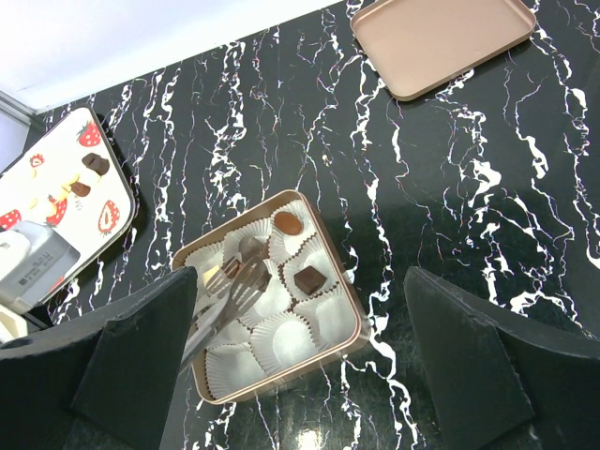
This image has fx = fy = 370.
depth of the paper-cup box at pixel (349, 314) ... 14.9 in
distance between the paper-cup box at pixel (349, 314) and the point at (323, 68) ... 14.3 in
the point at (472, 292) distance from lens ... 14.4 in
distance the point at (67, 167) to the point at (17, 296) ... 23.7 in
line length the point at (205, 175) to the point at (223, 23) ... 11.3 in
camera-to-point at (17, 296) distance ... 7.0 in
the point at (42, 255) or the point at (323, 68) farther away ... the point at (323, 68)
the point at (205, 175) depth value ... 21.7 in
